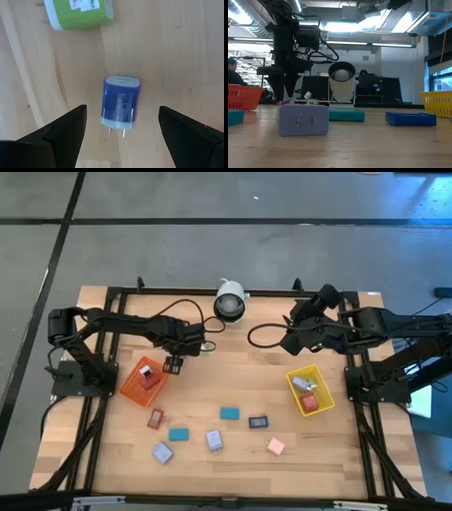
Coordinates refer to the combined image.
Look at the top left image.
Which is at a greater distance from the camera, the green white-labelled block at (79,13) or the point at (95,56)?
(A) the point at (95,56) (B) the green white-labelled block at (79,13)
A
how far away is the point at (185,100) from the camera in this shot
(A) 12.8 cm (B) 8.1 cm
A
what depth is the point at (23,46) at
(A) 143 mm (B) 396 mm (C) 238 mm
A
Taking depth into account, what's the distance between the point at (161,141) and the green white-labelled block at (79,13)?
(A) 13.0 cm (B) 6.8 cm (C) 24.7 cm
A
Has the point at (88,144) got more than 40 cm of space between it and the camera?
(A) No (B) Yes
A
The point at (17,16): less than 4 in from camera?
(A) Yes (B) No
B
